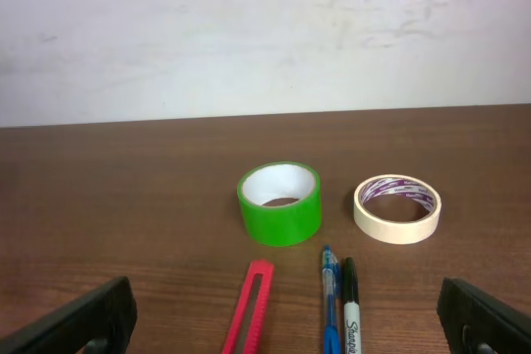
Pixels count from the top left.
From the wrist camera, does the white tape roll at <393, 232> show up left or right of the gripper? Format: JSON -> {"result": "right"}
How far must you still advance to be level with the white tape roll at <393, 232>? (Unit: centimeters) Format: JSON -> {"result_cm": 19.6}
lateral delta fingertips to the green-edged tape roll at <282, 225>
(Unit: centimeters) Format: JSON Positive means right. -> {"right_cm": -0.8}
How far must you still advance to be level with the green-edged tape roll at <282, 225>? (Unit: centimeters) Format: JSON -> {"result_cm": 20.1}
